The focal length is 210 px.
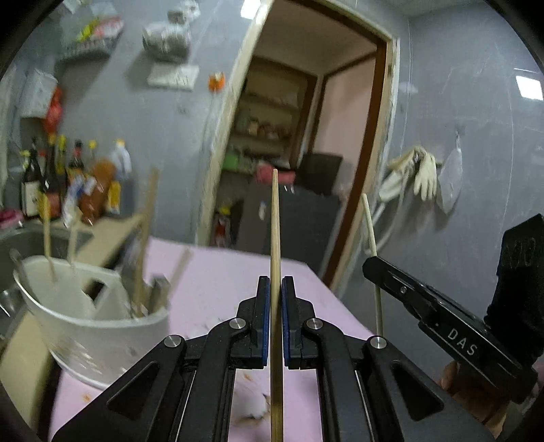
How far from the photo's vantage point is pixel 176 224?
698mm

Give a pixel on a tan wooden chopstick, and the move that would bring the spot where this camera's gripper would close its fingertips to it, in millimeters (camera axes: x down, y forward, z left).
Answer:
[275, 238], offset (-29, 9, -2)

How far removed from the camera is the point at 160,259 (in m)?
0.41

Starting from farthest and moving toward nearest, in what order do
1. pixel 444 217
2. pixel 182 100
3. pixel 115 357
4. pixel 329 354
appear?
pixel 444 217 → pixel 182 100 → pixel 115 357 → pixel 329 354

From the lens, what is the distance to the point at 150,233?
67.3 centimetres

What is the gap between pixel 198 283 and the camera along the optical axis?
378 millimetres

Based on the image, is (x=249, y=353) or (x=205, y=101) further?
(x=205, y=101)

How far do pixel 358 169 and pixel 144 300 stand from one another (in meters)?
1.06

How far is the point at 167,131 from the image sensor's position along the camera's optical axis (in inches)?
22.71

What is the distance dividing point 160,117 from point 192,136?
0.14m

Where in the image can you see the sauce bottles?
(51, 180)

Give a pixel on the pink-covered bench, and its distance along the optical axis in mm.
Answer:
(211, 272), 426 mm

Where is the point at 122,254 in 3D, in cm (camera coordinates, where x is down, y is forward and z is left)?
(6.3, 43.0, 38.7)

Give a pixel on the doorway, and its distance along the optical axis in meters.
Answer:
[306,135], 1.893 meters

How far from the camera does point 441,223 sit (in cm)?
64.2

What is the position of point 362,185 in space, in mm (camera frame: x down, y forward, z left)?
(-220, 953, -441)

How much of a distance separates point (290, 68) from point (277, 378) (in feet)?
7.60

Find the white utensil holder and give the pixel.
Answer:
(78, 306)

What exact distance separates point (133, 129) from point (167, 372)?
0.76 m

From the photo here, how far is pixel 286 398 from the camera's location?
19.3 cm

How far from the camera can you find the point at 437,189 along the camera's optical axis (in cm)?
63.1

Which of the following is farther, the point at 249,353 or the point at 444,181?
the point at 444,181
